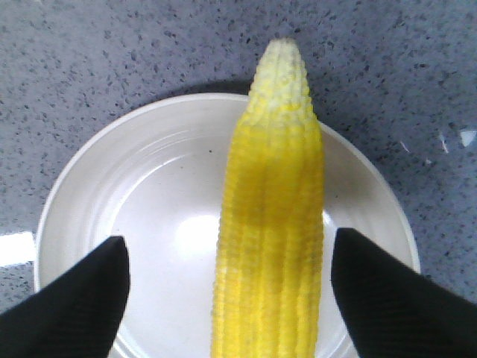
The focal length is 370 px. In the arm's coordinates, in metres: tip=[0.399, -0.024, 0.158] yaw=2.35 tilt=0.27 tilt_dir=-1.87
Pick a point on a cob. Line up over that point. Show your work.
Cob: at (267, 286)
Where the gripper would land: (238, 228)
Offset right in the picture ≈ 0.012 m
Offset up in the picture ≈ -0.022 m
Picture right, in the arm's axes = (cos(yaw), sin(yaw)) = (cos(2.35), sin(2.35)) = (-0.703, 0.711)
Picture up, in the arm's axes = (-sin(yaw), cos(yaw)) = (-0.711, -0.703)
Move = offset right × picture right + offset up × picture up = 0.012 × (-0.703, 0.711) + (-0.022) × (-0.711, -0.703) = (0.007, 0.024) m
Target = tip + move = (0.399, -0.024) + (0.007, 0.024) = (0.406, 0.000) m
Distance to move = √(0.007² + 0.024²) = 0.025 m
Lined up before moving (within 0.02 m)? 0.025 ≥ 0.02, so no
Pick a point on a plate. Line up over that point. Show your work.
Plate: at (144, 182)
Where the gripper would land: (238, 228)
Offset right in the picture ≈ -0.056 m
Offset up in the picture ≈ 0.007 m
Picture right, in the arm's axes = (cos(yaw), sin(yaw)) = (cos(2.35), sin(2.35)) = (-0.703, 0.711)
Picture up, in the arm's axes = (-sin(yaw), cos(yaw)) = (-0.711, -0.703)
Move = offset right × picture right + offset up × picture up = -0.056 × (-0.703, 0.711) + 0.007 × (-0.711, -0.703) = (0.034, -0.045) m
Target = tip + move = (0.399, -0.024) + (0.034, -0.045) = (0.433, -0.069) m
Distance to move = √(0.034² + (-0.045)²) = 0.056 m
Lined up before moving (within 0.02 m)? 0.056 ≥ 0.02, so no
